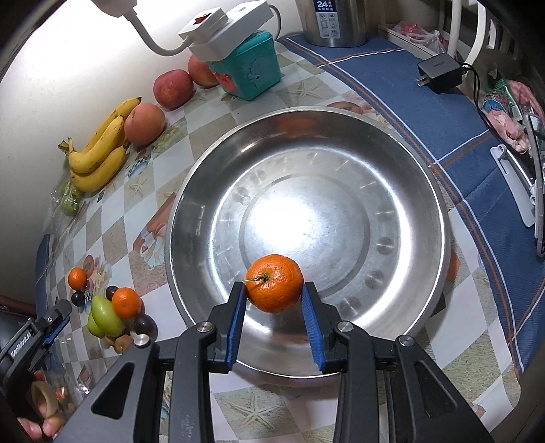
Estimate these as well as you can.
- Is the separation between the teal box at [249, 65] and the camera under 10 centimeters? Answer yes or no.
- No.
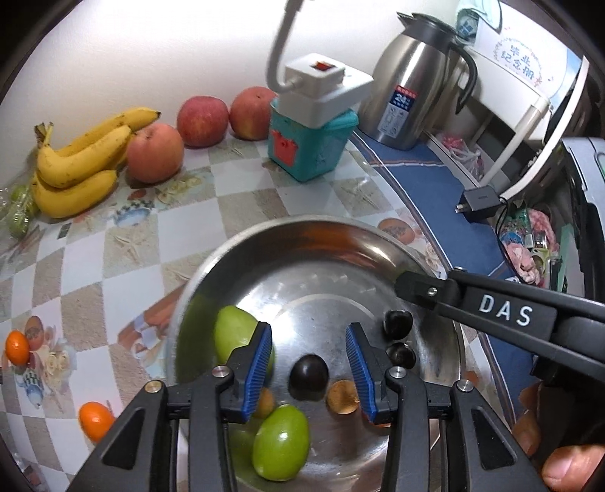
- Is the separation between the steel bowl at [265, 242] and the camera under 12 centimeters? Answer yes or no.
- No.
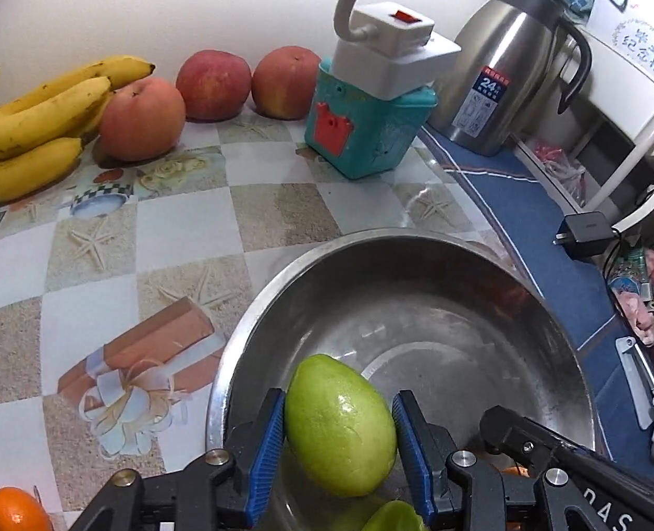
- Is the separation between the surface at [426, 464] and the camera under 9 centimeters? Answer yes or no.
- Yes.
